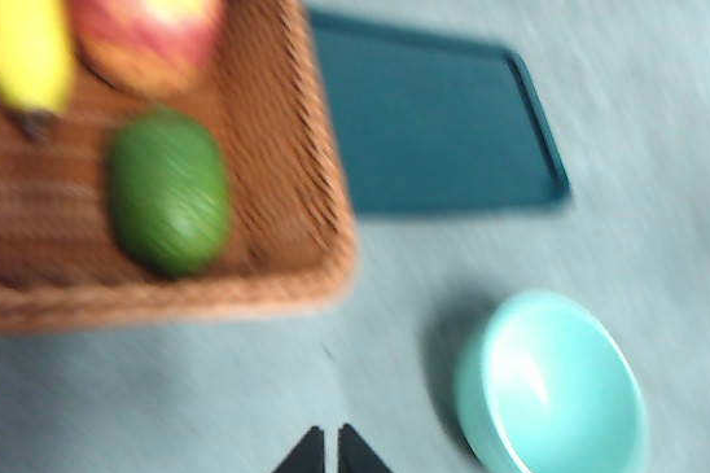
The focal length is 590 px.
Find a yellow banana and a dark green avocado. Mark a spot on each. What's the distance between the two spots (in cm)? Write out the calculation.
Yellow banana: pixel (22, 48), depth ≈ 25.6 cm
Dark green avocado: pixel (169, 189), depth ≈ 25.5 cm
Difference in the image plane ≈ 8.8 cm
Depth difference = 25.6 - 25.5 = 0.1 cm
Total distance = √(difference in the image plane² + depth difference²) = √(8.8² + 0.1²) = 8.8 cm
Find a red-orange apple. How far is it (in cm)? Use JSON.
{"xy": [150, 34], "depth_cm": 27.5}
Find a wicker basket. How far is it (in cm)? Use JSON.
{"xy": [298, 237], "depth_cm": 30.2}
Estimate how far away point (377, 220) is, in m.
0.38
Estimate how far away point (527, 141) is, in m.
0.49
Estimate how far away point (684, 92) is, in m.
0.66
